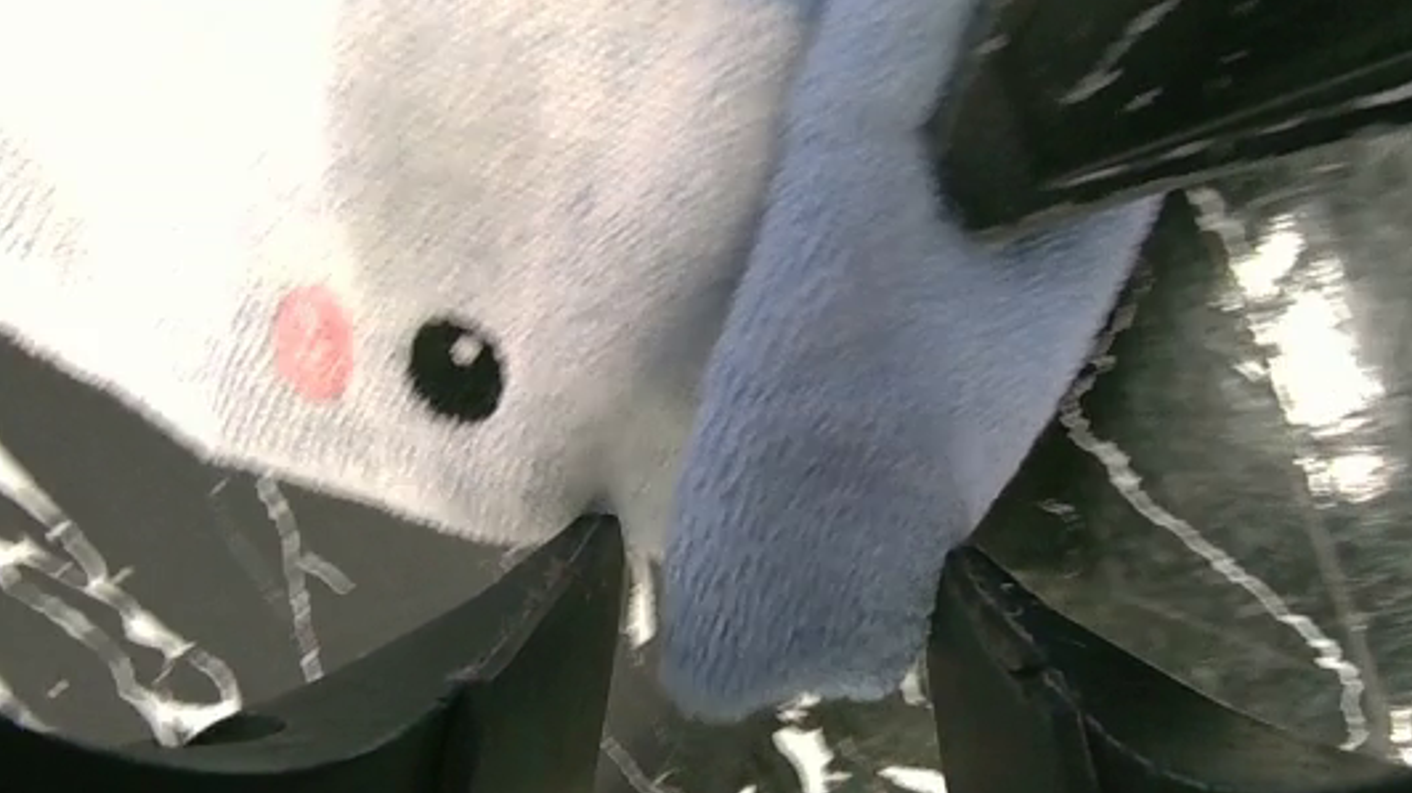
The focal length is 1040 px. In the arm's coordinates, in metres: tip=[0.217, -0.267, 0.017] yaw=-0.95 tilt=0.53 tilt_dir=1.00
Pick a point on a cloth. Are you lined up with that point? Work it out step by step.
Cloth: pixel (439, 136)
Spot straight below the gripper: (768, 557)
Offset right in the picture ≈ -0.038 m
Offset up in the picture ≈ 0.059 m
Picture right, in the arm's axes = (cos(yaw), sin(yaw)) = (cos(-0.95), sin(-0.95)) = (0.582, -0.813)
Picture up, in the arm's axes = (-sin(yaw), cos(yaw)) = (0.813, 0.582)
Move = offset right × picture right + offset up × picture up = -0.038 × (0.582, -0.813) + 0.059 × (0.813, 0.582) = (0.026, 0.065) m
Target = tip + move = (0.217, -0.267) + (0.026, 0.065) = (0.243, -0.202) m
Distance to move = √(0.026² + 0.065²) = 0.070 m
Lined up (within 0.02 m)? 0.070 ≥ 0.02, so no
